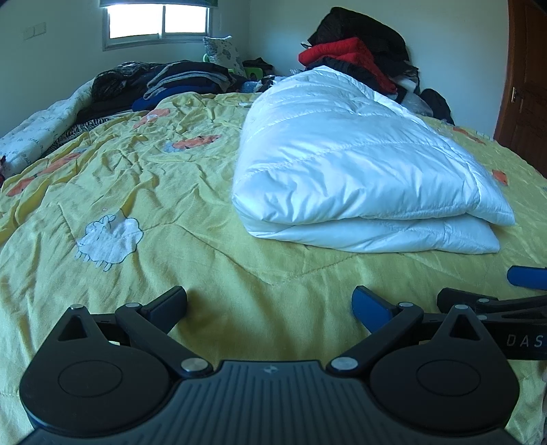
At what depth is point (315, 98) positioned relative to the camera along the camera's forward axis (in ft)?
0.830

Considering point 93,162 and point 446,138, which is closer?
point 446,138

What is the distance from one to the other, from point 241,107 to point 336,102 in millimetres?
321

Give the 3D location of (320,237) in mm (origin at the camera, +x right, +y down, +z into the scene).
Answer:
(39, 7, 192)

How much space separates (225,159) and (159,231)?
5.99 inches

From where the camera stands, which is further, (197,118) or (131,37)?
(131,37)

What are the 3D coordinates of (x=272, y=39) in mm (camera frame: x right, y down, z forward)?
(30, -1972, 2150)

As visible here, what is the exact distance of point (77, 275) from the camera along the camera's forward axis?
0.165 meters

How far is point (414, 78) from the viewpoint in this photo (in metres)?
1.488

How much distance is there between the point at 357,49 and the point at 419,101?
0.586 meters

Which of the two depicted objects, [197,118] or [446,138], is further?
[197,118]

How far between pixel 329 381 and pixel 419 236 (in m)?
0.184

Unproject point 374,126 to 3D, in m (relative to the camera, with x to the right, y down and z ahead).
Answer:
(0.094, -0.091, 0.203)

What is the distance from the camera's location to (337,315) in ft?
0.516

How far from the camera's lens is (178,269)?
18.1 cm

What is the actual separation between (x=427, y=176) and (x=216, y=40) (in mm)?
2240

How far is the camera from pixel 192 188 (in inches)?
10.58

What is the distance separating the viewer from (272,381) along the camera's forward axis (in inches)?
2.14

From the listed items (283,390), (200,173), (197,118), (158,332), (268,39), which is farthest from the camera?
(268,39)

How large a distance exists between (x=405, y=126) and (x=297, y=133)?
11.3cm

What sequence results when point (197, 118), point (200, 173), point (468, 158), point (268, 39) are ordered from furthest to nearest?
point (268, 39) > point (197, 118) > point (200, 173) > point (468, 158)

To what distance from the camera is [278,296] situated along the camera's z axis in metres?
0.168

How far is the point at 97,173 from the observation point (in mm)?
293
